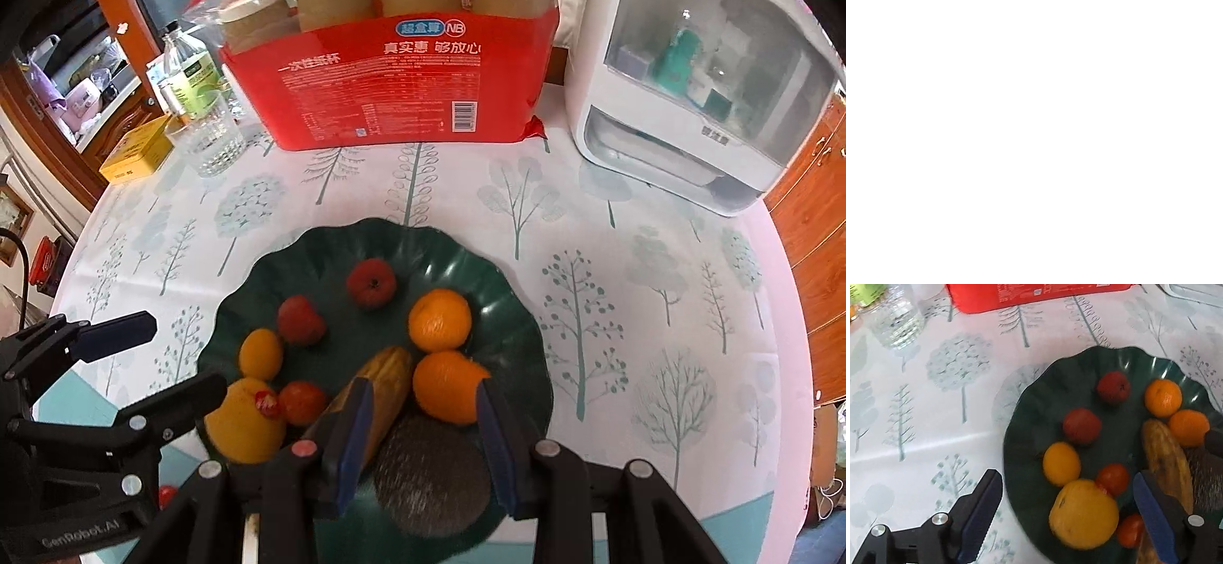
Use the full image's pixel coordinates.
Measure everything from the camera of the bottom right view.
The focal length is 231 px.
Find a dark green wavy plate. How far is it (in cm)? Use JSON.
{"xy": [1029, 401], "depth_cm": 21.1}
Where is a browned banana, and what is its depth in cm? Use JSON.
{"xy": [1168, 461], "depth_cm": 16.6}
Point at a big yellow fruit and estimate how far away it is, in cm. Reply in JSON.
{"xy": [1083, 514], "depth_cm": 15.1}
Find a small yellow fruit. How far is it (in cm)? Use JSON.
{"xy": [1061, 464], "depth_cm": 18.5}
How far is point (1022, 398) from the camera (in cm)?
20.8
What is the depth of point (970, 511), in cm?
8.0
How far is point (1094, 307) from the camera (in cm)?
30.4
